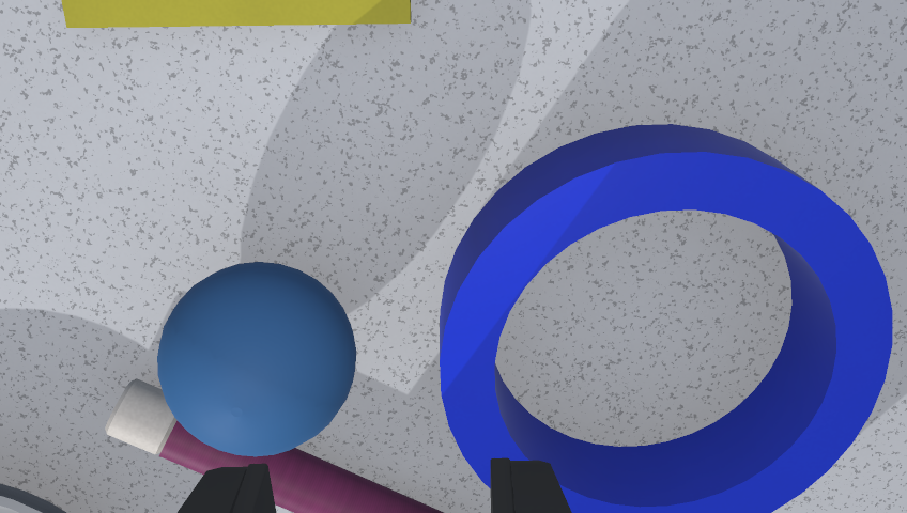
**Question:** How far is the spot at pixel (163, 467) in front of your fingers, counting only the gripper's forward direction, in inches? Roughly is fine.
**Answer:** about 4 in

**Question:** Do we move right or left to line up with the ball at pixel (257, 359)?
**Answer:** left

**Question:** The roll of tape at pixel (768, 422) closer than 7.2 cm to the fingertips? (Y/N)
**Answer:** N

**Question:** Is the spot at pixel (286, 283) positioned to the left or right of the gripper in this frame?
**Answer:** left

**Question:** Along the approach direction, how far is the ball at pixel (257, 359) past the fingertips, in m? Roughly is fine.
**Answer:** about 0.06 m

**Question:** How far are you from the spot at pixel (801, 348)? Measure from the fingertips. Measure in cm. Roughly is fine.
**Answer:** about 14 cm

